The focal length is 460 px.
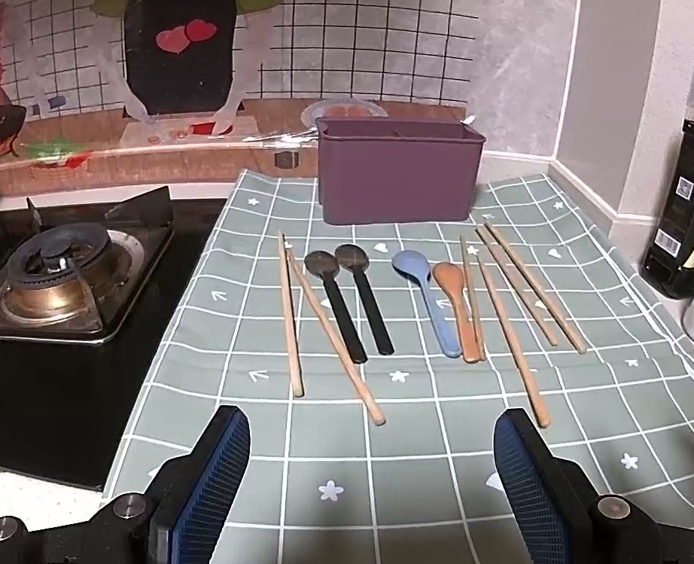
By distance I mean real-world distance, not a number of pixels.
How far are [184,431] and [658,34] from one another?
56.7cm

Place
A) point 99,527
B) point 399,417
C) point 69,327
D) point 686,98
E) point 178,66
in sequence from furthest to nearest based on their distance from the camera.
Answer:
1. point 178,66
2. point 686,98
3. point 69,327
4. point 399,417
5. point 99,527

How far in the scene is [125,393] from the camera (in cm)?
30.8

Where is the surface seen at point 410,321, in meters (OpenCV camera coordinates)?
(0.055, 0.034, 0.396)

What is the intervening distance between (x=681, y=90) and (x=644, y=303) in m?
0.247

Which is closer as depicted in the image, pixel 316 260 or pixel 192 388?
pixel 192 388

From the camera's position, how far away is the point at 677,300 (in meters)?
0.429

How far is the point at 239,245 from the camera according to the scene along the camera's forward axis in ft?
1.590

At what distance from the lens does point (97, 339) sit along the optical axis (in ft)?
1.142

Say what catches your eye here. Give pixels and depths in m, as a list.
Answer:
- black gas hob [53, 272]: 0.386 m
- green checked cloth [406, 506]: 0.244 m

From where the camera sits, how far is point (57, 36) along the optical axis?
0.512m

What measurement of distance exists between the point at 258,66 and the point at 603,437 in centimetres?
57.6

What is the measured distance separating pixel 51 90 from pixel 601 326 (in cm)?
78.8

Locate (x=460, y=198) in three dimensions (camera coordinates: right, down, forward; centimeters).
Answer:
(13.6, -10.1, 54.1)

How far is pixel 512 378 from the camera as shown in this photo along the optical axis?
1.099 ft

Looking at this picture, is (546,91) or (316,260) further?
(546,91)

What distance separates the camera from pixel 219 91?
0.583m

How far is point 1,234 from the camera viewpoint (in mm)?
515
